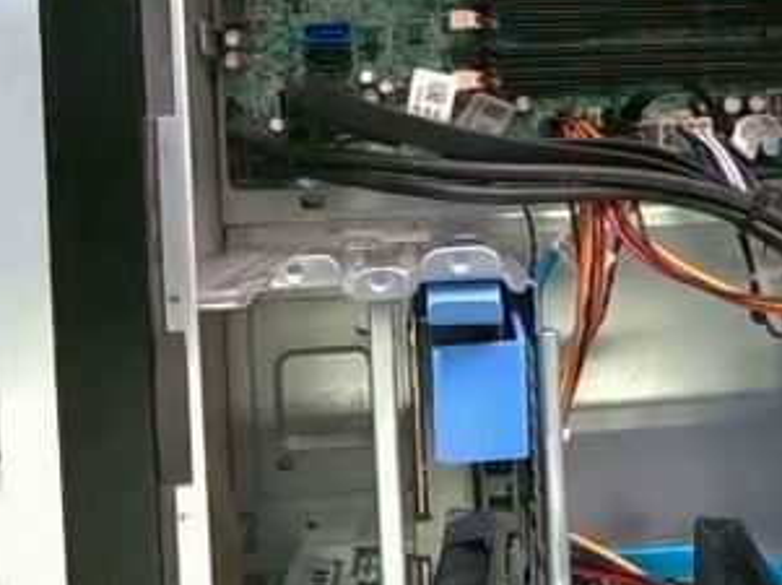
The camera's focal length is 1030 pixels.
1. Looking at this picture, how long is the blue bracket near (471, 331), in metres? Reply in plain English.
Roughly 0.040 m.
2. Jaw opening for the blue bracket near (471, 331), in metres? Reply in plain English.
0.021 m
